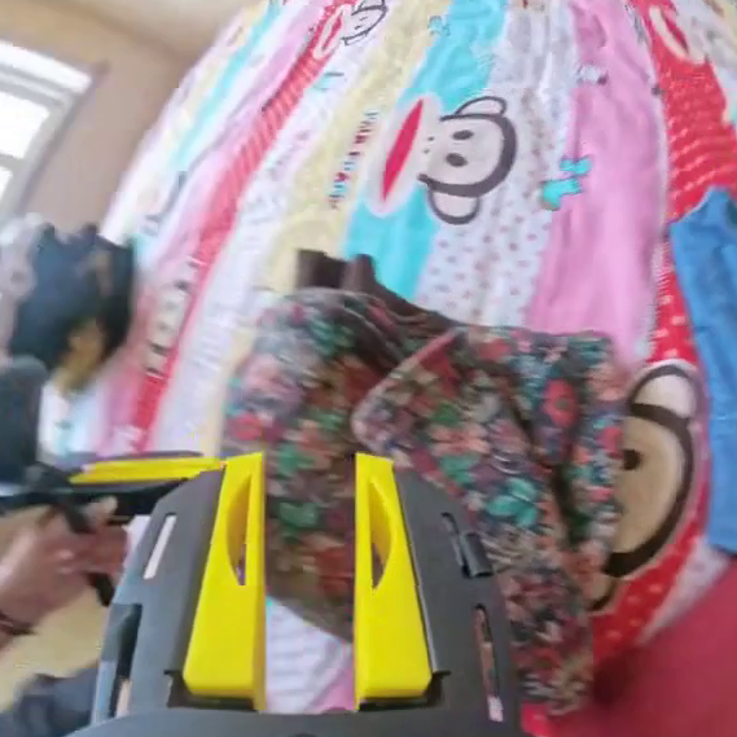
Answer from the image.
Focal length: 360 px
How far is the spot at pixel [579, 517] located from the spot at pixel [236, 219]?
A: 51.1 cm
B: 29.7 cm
A
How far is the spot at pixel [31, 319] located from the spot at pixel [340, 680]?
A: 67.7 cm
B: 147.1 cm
A
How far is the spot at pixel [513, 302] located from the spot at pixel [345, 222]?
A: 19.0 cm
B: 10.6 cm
A
